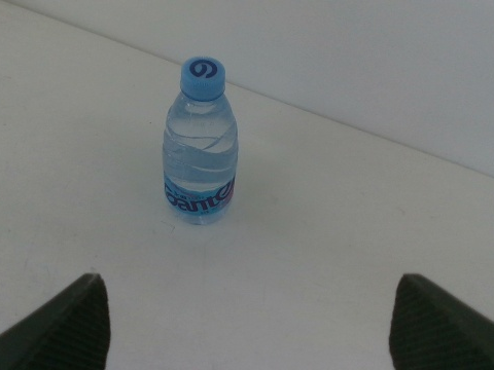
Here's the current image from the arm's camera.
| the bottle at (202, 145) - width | 62 millimetres |
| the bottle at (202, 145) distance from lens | 362 millimetres |
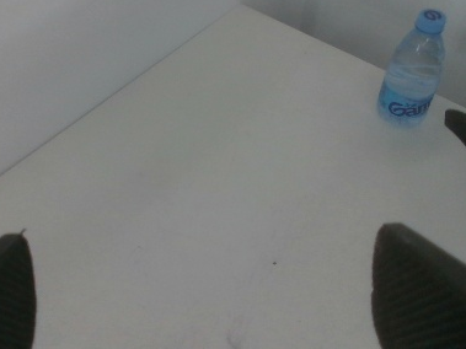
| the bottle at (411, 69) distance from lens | 671 millimetres |
